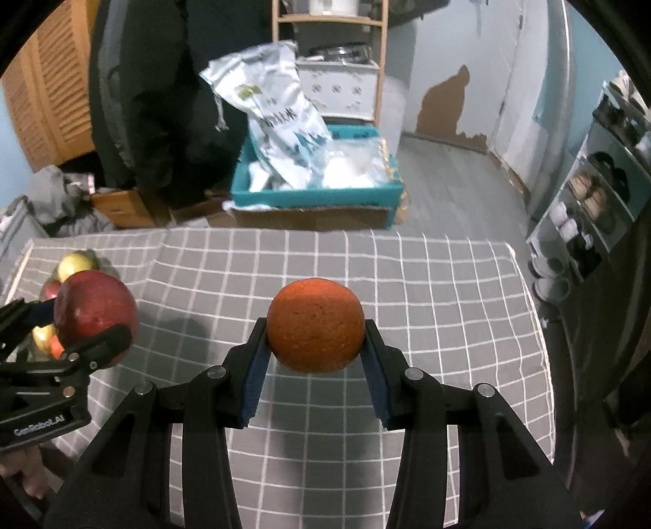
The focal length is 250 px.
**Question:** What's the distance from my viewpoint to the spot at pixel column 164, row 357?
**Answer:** approx. 25.5 centimeters

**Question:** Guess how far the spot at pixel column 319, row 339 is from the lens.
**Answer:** approx. 9.4 centimeters

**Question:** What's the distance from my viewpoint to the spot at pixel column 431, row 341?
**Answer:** approx. 28.2 centimeters

